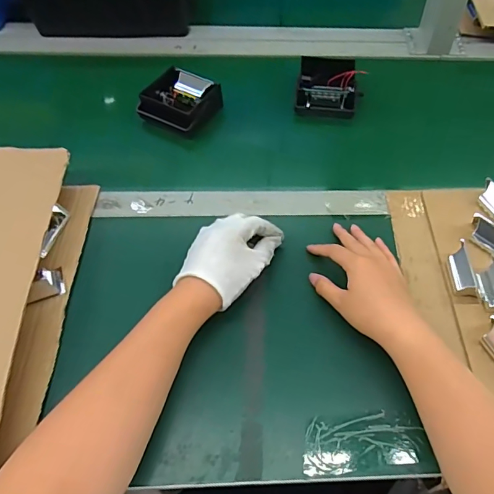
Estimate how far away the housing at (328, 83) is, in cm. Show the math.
Opposite edges: (296, 93), (361, 93)
Real size: about 9.9 cm
Apparent size = 361 - 296 = 65 px
Focal length: about 430 px
Distance = focal length * real size / apparent size = 430 * 9.9 / 65 = 65.5 cm
